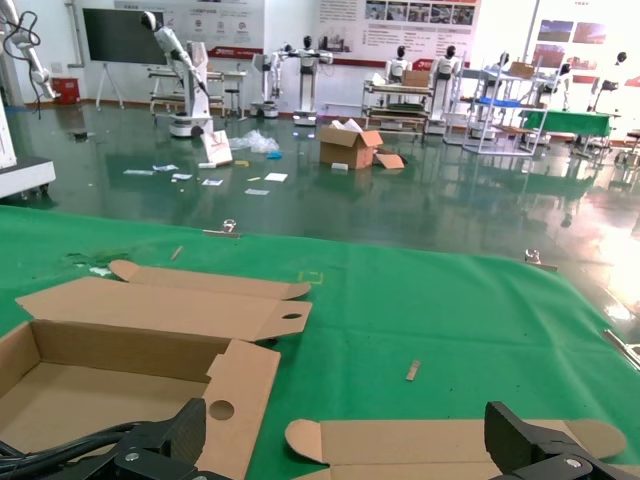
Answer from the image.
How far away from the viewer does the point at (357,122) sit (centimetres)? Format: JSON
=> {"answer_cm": 546.5}
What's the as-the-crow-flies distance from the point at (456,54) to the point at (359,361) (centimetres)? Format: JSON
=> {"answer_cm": 577.7}
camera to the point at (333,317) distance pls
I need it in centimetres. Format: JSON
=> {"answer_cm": 52.8}
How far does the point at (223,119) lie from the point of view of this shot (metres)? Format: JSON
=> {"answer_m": 5.536}
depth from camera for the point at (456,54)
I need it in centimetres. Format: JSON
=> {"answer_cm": 525.4}
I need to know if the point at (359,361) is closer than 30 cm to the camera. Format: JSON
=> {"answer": false}
